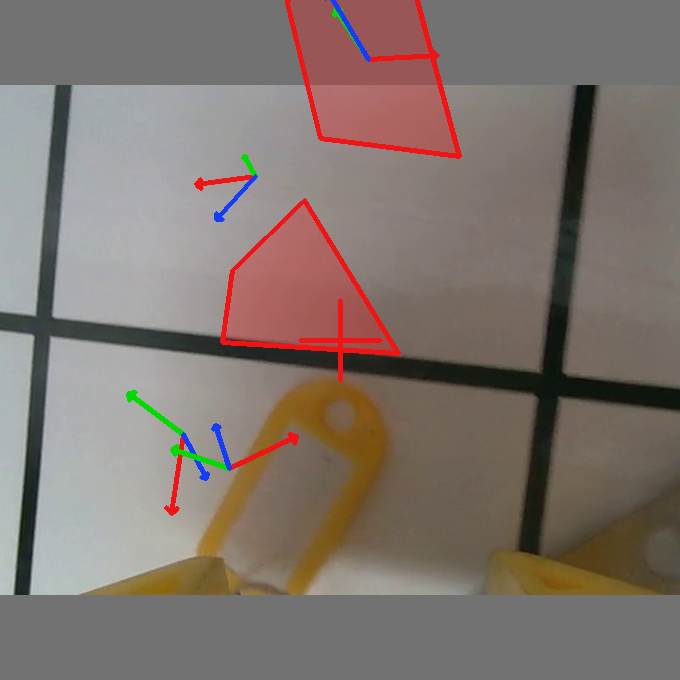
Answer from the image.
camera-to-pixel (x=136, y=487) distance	11.5 cm
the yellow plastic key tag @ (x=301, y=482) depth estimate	10.8 cm
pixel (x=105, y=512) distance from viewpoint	11.6 cm
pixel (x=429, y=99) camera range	10.5 cm
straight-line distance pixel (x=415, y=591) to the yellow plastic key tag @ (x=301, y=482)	2.9 cm
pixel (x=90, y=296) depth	11.8 cm
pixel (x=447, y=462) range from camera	10.3 cm
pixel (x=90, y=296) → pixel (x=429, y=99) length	7.5 cm
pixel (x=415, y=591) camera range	10.3 cm
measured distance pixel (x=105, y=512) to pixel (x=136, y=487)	0.9 cm
